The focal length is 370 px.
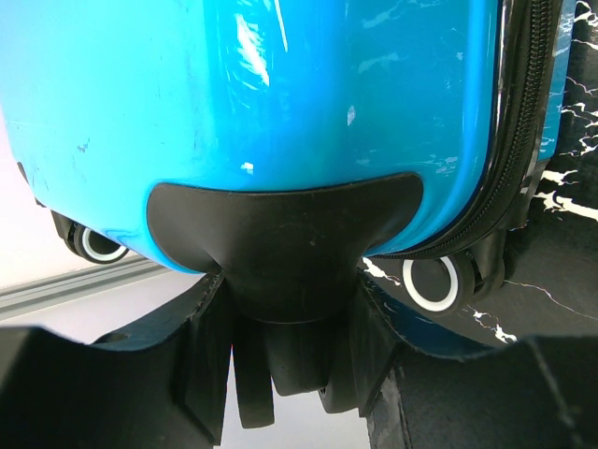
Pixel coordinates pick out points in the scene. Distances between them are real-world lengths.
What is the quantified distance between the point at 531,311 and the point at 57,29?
1.025 feet

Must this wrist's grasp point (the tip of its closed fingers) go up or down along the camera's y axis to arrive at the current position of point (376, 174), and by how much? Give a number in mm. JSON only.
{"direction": "up", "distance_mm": 35}

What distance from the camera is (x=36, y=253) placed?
1.649 ft

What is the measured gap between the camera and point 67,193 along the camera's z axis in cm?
20.3

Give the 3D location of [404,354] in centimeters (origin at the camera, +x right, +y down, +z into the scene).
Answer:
(2.0, 2.5, 7.0)

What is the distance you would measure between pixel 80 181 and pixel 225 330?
0.122 meters

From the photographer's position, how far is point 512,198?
0.506 feet

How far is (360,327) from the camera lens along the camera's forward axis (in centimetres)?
11.4

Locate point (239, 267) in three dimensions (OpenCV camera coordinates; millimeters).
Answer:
(-19, 12, 112)

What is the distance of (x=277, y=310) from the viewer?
0.383 ft

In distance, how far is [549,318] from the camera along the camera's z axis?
0.797 feet

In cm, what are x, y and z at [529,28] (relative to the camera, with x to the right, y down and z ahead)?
(8.2, -7.1, 12.8)

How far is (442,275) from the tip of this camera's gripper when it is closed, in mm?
141

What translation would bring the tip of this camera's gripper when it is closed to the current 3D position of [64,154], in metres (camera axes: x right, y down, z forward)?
(-0.122, -0.058, 0.039)

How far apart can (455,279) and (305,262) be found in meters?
0.169

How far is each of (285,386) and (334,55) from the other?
11.2cm

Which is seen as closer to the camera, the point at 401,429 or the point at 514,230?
the point at 401,429

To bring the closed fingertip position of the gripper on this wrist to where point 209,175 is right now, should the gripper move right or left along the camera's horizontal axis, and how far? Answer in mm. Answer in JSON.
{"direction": "left", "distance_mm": 22}

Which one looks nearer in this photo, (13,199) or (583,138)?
(583,138)

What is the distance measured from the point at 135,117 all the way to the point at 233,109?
0.045 m

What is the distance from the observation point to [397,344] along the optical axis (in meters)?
0.074

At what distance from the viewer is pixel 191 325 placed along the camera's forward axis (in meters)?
0.081

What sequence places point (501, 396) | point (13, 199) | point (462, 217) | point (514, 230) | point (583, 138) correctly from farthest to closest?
point (13, 199)
point (514, 230)
point (583, 138)
point (462, 217)
point (501, 396)

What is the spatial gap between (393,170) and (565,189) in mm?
176

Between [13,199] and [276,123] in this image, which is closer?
[276,123]

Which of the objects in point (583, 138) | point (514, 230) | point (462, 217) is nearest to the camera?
point (462, 217)

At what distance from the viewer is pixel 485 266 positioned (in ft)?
0.779
